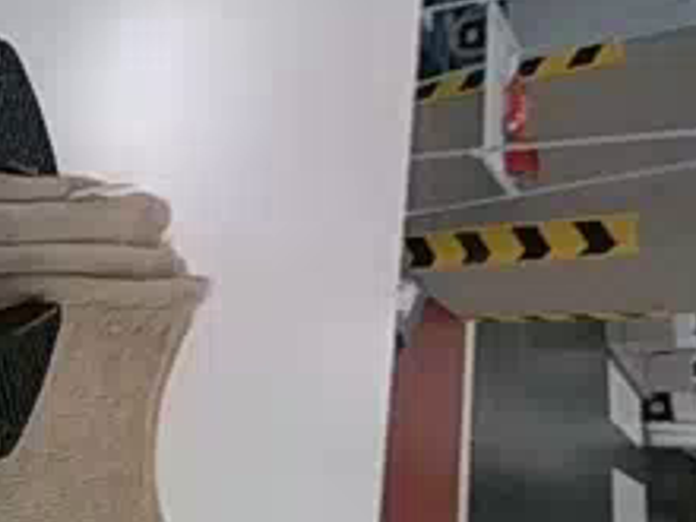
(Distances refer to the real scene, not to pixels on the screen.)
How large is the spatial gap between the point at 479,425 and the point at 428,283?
104.8 centimetres

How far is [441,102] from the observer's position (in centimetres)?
251.0

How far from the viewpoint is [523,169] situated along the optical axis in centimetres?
207.8

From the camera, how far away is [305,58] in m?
0.466

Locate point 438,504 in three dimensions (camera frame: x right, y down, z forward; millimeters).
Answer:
(364, 1002, 2885)

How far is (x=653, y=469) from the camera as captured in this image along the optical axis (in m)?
8.393

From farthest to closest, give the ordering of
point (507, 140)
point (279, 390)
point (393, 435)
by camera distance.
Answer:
1. point (393, 435)
2. point (507, 140)
3. point (279, 390)

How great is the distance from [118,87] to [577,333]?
5392 millimetres

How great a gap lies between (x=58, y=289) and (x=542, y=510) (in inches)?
171.12

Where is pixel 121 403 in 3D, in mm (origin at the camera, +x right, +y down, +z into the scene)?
(-96, 60, 285)

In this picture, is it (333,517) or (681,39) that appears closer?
(333,517)

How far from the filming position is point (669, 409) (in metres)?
8.405

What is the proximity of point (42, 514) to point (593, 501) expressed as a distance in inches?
224.88

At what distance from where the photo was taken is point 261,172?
0.409m

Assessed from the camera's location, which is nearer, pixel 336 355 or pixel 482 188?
pixel 336 355

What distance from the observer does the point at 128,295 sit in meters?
0.281

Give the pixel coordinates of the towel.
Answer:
(105, 498)

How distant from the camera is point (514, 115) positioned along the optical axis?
2085 mm
